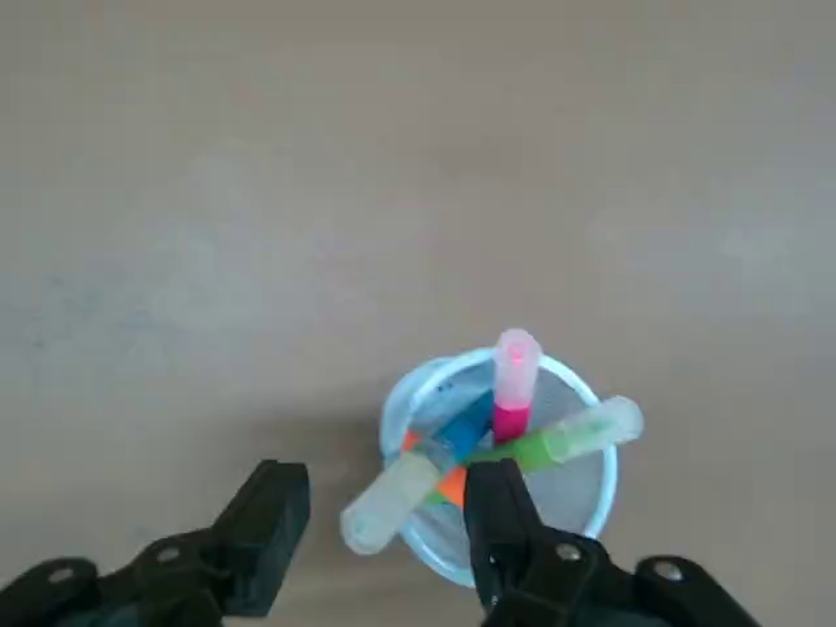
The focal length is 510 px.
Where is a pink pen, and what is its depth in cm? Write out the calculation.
Position in the image: (515, 358)
Endpoints: (495, 386), (534, 387)
Apparent size = sqrt((534 - 495)**2 + (387 - 386)**2) = 39 px
Real size ~ 1.4 cm
Depth = focal length * real size / apparent size = 510 * 1.4 / 39 = 18.3 cm
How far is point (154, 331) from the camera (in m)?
0.26
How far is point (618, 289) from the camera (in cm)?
30.4
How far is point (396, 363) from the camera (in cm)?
28.1
